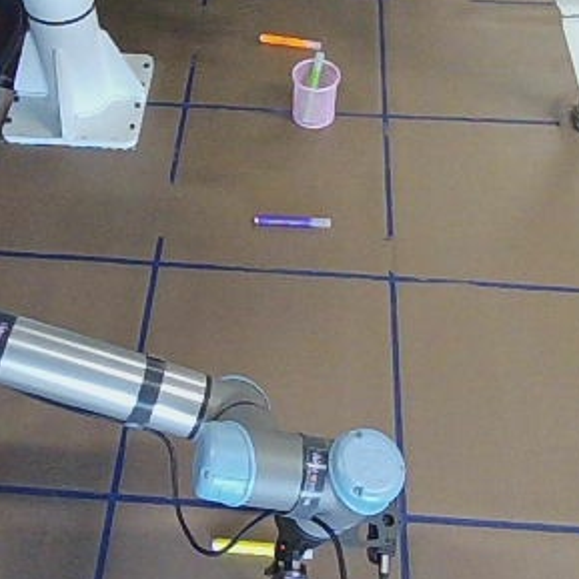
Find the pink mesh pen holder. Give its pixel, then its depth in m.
(313, 95), 1.411 m
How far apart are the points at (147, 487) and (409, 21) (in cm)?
117.4
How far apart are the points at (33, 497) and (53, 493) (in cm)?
2.7
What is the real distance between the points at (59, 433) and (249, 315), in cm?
34.4
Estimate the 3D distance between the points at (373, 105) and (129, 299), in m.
0.647
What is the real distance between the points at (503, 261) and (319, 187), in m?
0.349
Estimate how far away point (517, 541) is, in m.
0.987
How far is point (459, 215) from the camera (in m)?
1.316
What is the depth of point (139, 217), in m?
1.310
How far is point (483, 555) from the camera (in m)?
0.979
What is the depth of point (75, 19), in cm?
127.5
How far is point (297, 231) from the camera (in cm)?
129.7
